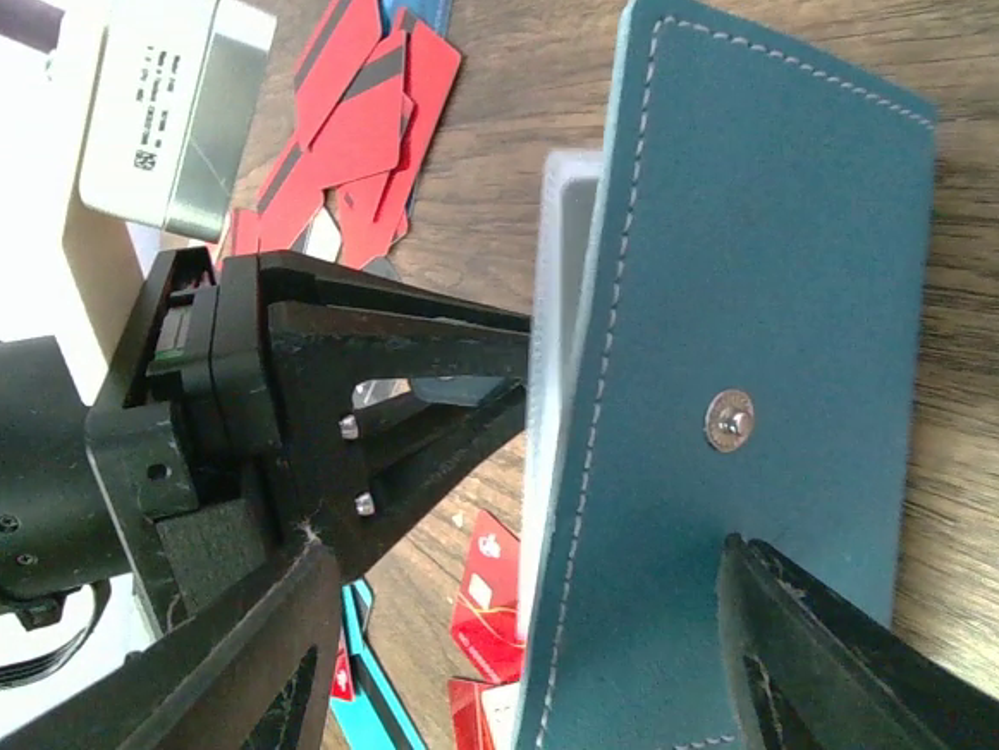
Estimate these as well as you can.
Prompt: Would the card holder seen at (755, 260) get closer to the centre if the camera's view shifted left?
Response: no

Prompt: To set a sponge in the same half of the image as the part of the card holder seen at (755, 260), should the robot put it in the right or left half?
Response: right

